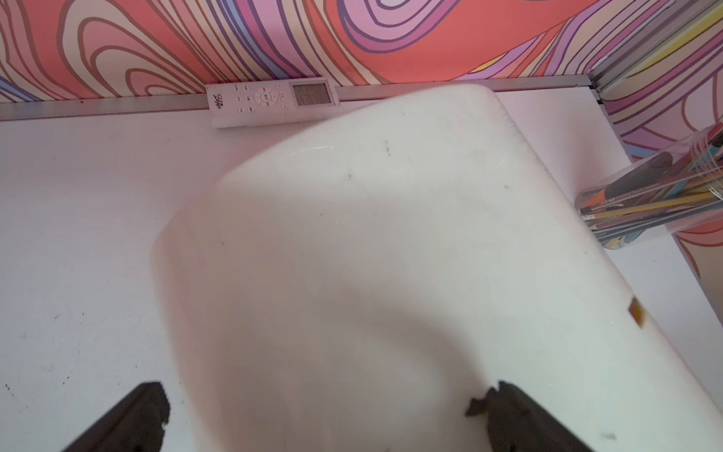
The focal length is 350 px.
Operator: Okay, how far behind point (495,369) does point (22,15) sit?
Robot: Approximately 15.2 centimetres
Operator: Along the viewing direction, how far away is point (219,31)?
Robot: Approximately 33.7 centimetres
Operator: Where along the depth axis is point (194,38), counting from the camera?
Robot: Approximately 33.4 centimetres
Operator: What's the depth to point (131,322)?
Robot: Approximately 28.8 centimetres
